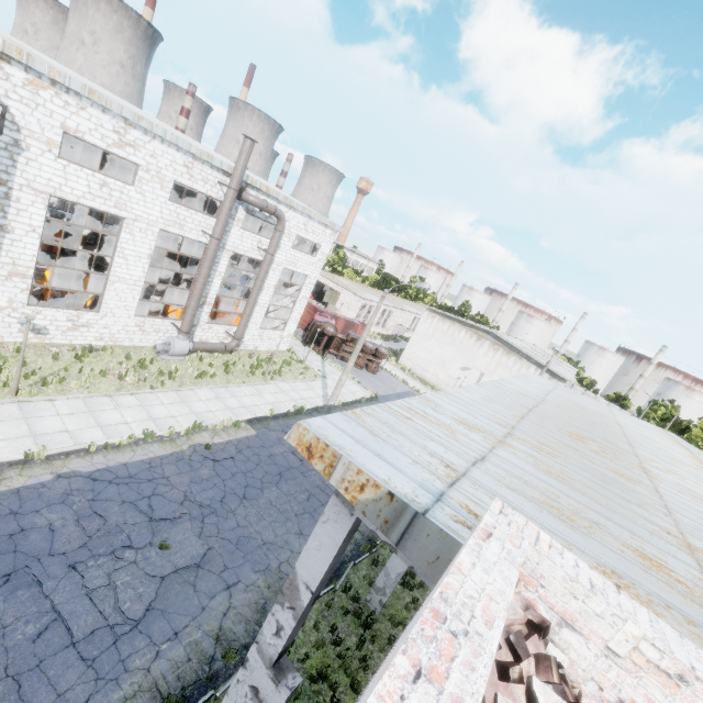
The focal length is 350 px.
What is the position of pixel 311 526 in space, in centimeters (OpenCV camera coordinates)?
(-158, 692, 1388)

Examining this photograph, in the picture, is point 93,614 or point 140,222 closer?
point 93,614

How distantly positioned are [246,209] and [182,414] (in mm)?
12589

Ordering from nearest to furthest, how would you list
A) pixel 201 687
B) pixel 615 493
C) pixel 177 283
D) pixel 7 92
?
pixel 615 493
pixel 201 687
pixel 7 92
pixel 177 283

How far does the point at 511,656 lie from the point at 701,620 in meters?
2.49

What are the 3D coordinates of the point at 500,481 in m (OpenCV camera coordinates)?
(1.86, 1.62, 4.38)

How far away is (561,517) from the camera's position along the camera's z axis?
405 cm

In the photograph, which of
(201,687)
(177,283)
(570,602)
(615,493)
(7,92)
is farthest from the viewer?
(177,283)

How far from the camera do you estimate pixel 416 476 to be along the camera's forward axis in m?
3.73

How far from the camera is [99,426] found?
13.7 metres

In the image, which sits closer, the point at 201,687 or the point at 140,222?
the point at 201,687

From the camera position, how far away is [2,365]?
13836mm

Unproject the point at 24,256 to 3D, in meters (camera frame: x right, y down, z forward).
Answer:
(-13.81, -4.02, 14.86)

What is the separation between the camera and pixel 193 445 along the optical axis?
49.6ft

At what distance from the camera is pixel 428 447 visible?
4.58m

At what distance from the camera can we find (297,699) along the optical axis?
8461 millimetres

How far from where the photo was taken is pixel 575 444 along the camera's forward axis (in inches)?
305

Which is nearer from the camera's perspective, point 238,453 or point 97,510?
point 97,510

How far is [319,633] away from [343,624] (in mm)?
959

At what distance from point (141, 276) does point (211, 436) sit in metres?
9.60

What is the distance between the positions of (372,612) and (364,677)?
224 cm

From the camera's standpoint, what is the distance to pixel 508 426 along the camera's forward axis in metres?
7.07

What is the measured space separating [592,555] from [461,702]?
3.17 metres
